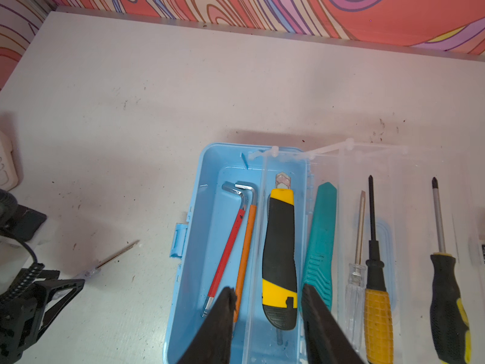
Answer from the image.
### What's the lateral misalignment of the orange hex key located at (245, 249) relative to the jaws in inches? Format: JSON Count right as positive.
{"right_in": -1.1}

### Ignoring left-right and up-down, how far ahead of the fingers along the gripper's axis is the orange hex key located at (245, 249) in inches? Format: JSON
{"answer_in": 6.9}

### Is my hand nearer to the yellow-and-black knife located at (279, 235) or to the red hex key located at (226, 252)? Format: JSON
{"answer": "yellow-and-black knife"}

### How far is the teal knife located at (320, 232) from the end effector fingertips in inches? Format: JSON
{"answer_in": 6.2}

